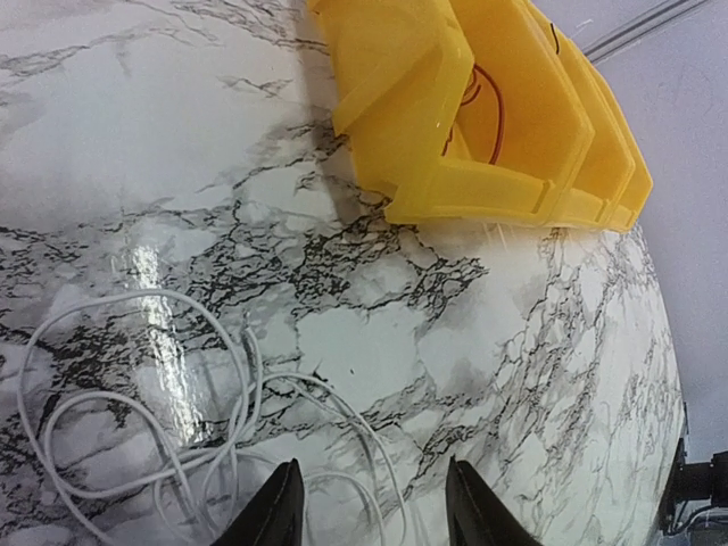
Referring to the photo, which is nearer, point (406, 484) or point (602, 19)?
point (406, 484)

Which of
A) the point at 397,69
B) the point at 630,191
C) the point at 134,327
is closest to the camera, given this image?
the point at 134,327

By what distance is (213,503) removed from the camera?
100 mm

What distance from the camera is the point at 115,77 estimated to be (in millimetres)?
112

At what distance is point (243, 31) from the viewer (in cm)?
15.5

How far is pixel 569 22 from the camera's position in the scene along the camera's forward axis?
49.1 centimetres

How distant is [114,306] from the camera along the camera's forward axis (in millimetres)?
99

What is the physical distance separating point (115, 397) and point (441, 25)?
0.15 metres

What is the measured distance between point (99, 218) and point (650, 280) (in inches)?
26.62

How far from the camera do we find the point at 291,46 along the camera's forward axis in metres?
0.17

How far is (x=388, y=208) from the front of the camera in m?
0.14

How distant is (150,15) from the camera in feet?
0.41

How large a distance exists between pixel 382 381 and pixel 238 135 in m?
0.12

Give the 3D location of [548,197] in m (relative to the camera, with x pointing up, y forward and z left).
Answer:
(0.047, 0.197, -0.100)

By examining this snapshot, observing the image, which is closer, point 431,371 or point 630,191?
point 431,371

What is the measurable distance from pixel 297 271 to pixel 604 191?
0.871 feet

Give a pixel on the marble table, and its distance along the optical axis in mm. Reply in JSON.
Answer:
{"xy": [375, 340], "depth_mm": 155}

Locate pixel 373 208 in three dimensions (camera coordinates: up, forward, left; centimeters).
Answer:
(3.3, 17.3, -0.1)
